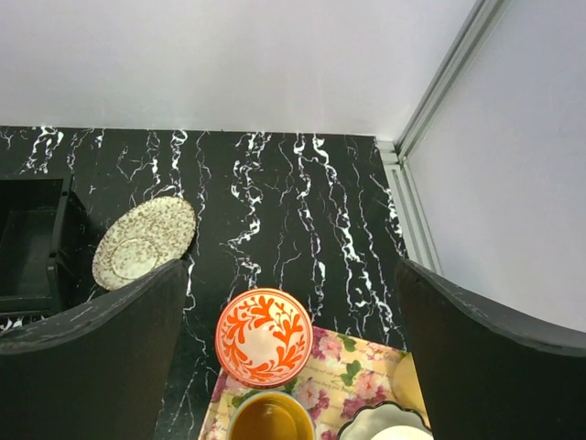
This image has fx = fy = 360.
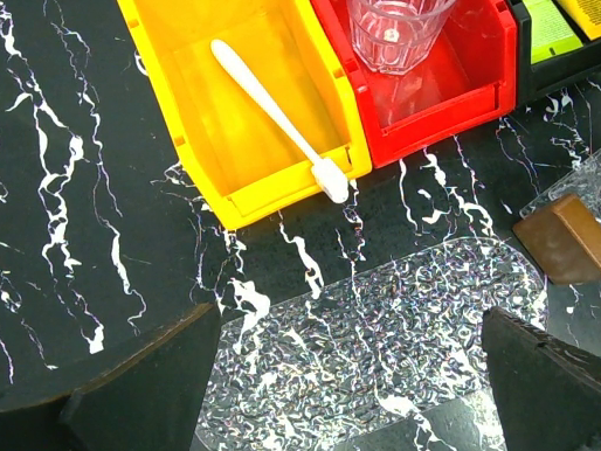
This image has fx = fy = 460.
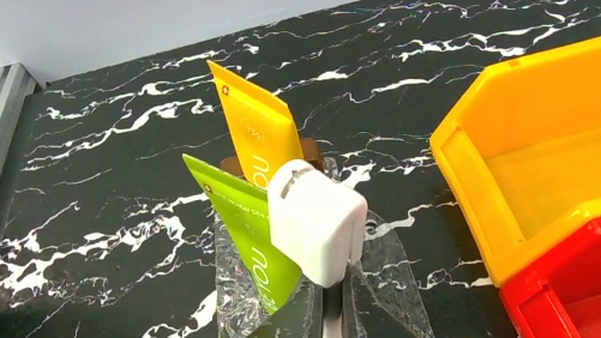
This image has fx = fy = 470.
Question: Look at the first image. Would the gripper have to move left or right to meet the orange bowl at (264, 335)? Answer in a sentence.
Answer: To bring the tool in line with the orange bowl at (264, 335), nudge it left.

